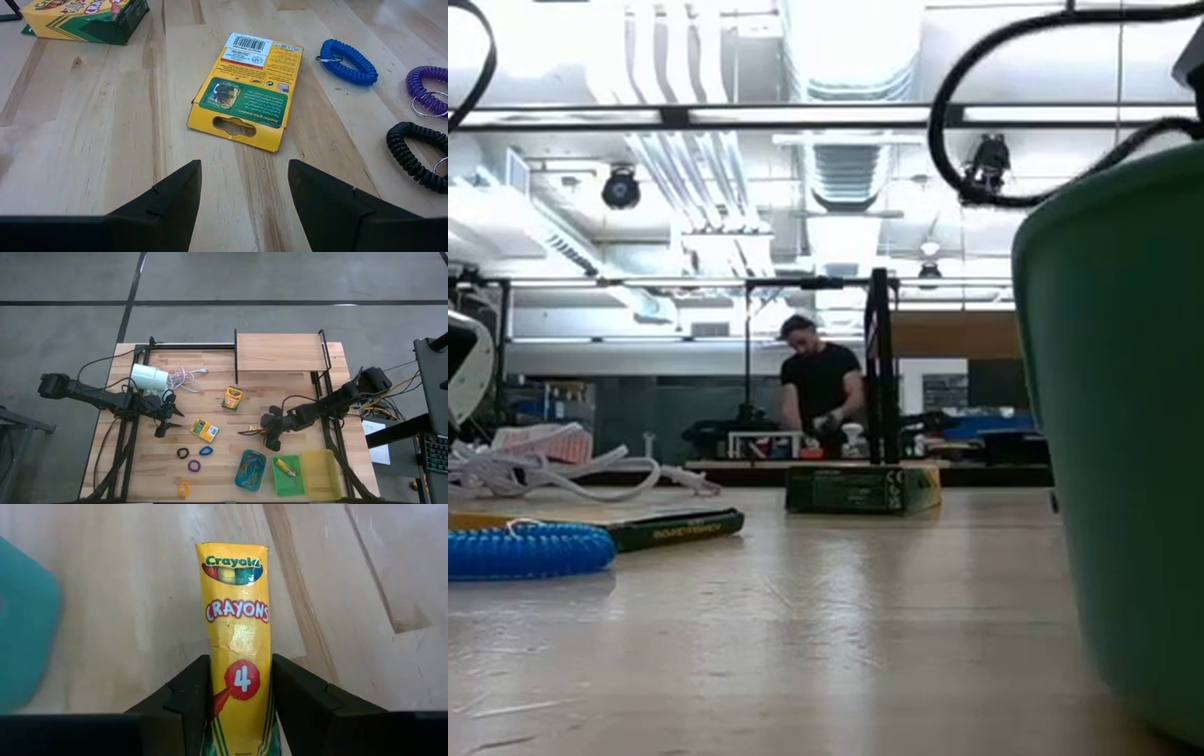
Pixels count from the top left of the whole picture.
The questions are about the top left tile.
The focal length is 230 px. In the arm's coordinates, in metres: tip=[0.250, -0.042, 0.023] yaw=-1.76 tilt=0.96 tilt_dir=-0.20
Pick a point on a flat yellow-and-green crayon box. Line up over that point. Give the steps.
Flat yellow-and-green crayon box: pixel (246, 94)
Spot straight below the gripper: (241, 192)
Error right in the picture: about 0.006 m
Error up in the picture: about 0.073 m
Picture right, in the arm's axes = (cos(yaw), sin(yaw)) = (cos(-1.76), sin(-1.76)) = (-0.188, -0.982)
Picture up, in the arm's axes = (-sin(yaw), cos(yaw)) = (0.982, -0.188)
Move = error right * picture right + error up * picture up = 0.006 * (-0.188, -0.982) + 0.073 * (0.982, -0.188) = (0.071, -0.020) m
Goal = tip + move = (0.250, -0.042) + (0.071, -0.020) = (0.321, -0.062) m
Length of the move = sqrt(0.071^2 + (-0.020)^2) = 0.074 m
Lined up before the move (within 0.02 m)? 0.074 >= 0.02, so no
